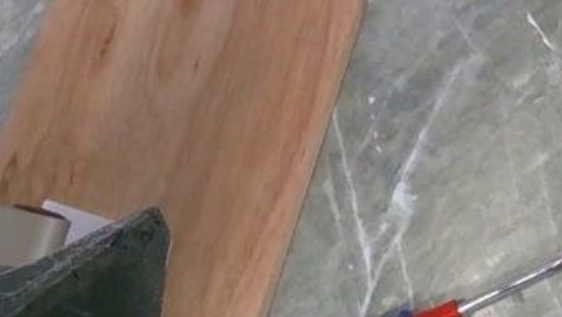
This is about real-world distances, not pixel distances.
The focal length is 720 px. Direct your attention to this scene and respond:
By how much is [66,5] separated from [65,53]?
0.115 ft

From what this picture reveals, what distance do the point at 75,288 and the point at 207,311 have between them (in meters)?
0.310

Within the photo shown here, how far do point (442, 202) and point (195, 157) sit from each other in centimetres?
15.0

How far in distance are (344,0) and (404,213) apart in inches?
5.10

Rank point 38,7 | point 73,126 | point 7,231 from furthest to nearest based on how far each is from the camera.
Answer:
point 38,7 → point 73,126 → point 7,231

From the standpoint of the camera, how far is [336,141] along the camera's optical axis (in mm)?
416

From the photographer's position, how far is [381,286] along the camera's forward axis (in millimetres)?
387

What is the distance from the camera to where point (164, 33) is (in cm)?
46.9

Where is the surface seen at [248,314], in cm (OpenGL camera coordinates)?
(-1.6, -8.6, -40.5)

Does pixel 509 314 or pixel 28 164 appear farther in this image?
pixel 28 164

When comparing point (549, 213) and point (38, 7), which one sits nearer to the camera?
point (549, 213)

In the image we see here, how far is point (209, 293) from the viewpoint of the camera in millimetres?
418

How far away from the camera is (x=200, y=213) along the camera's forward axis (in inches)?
16.94

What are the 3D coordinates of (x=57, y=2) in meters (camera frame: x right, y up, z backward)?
(-0.149, 0.106, -0.514)

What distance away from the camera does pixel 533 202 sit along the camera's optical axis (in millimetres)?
358

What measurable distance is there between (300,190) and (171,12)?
0.491 feet

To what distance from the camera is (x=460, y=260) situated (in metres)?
0.370

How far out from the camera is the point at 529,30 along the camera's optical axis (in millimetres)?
376

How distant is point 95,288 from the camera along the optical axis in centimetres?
12.1

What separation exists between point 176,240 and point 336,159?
105 millimetres

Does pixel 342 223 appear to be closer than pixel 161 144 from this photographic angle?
Yes

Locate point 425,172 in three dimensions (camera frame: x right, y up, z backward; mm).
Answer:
(80, -8, -388)

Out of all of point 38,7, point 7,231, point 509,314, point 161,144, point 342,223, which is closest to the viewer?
point 509,314
